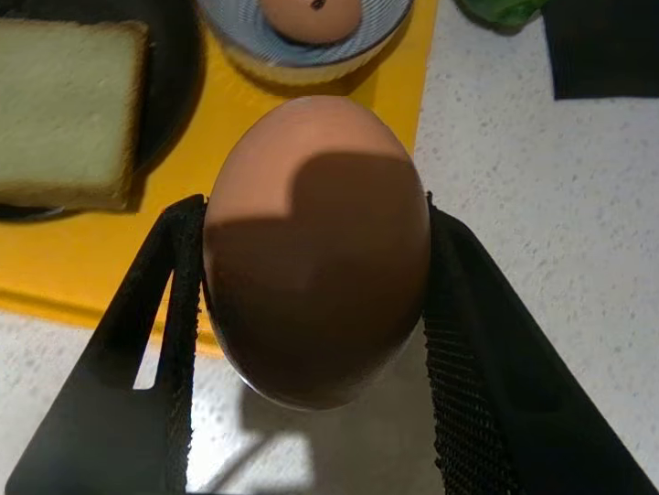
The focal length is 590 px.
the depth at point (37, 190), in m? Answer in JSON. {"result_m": 0.280}
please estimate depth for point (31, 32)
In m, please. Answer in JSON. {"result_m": 0.300}
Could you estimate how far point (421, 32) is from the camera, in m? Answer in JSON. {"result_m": 0.332}
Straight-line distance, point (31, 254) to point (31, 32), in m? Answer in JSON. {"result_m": 0.121}
